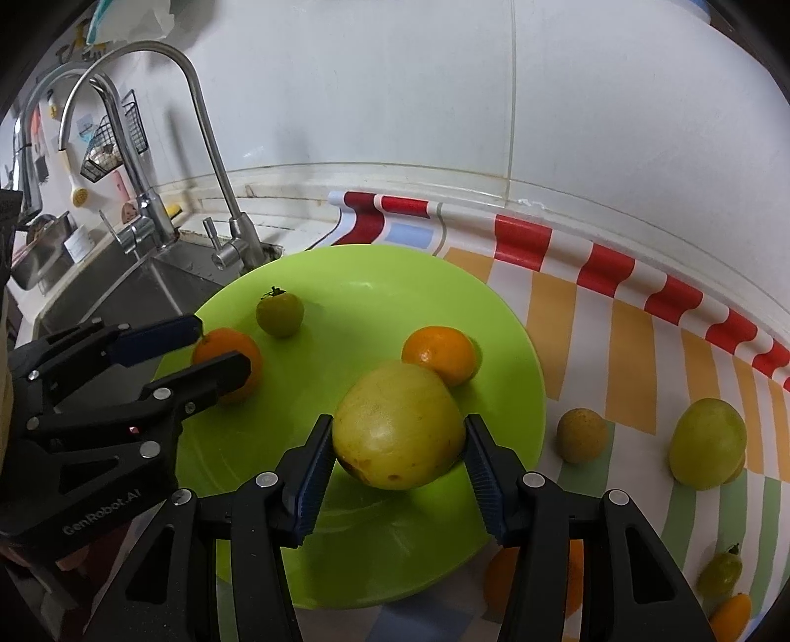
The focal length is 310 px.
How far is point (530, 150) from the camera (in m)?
0.170
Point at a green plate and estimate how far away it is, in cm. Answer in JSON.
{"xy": [376, 547], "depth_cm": 9.5}
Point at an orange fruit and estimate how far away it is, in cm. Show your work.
Pixel: (440, 348)
Opposite edges: (410, 334), (475, 371)
Size in the image = √((475 − 410)² + (371 − 334)²) = 75 px
Physical size ≈ 3.5 cm
Distance = focal length × physical size ÷ size in the image = 310 × 3.5 ÷ 75 = 14.5 cm
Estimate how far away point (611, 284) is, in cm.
18.6
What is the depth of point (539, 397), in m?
0.127
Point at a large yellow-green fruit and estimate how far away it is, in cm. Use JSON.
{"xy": [399, 433], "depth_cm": 9.3}
